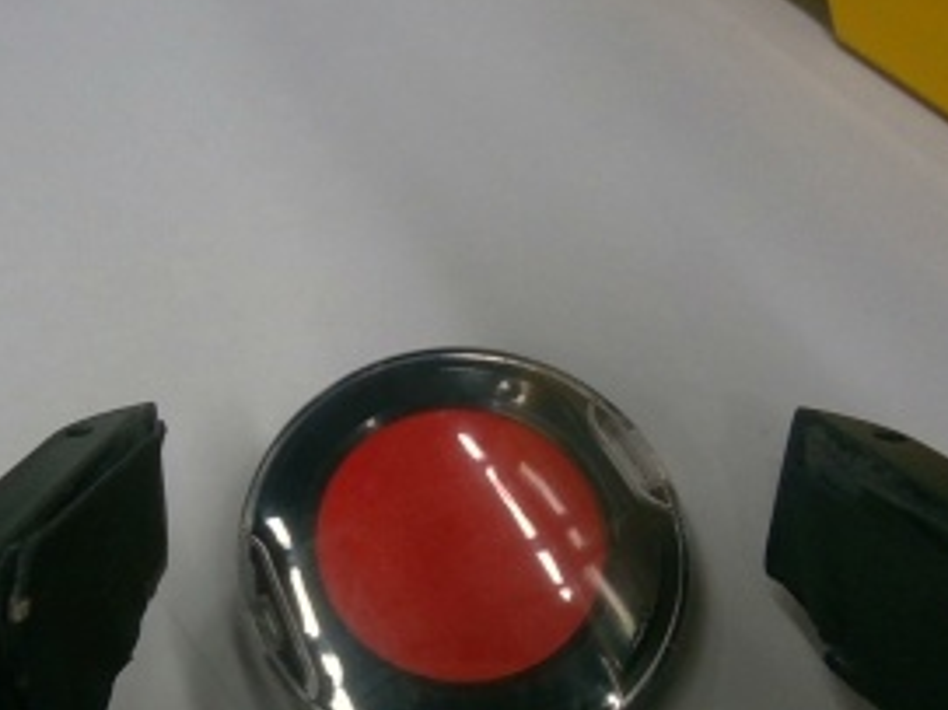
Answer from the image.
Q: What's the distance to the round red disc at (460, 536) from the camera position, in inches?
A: 4 in
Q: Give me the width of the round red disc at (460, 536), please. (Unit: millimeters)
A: 40 mm
